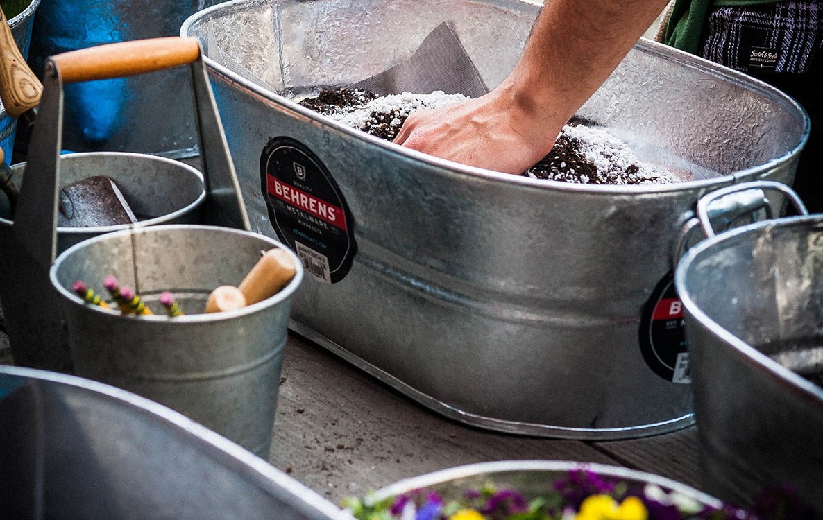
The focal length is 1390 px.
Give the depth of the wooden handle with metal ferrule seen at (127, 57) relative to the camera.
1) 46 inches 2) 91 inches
1)
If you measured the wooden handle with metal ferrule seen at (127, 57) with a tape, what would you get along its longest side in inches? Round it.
5 inches
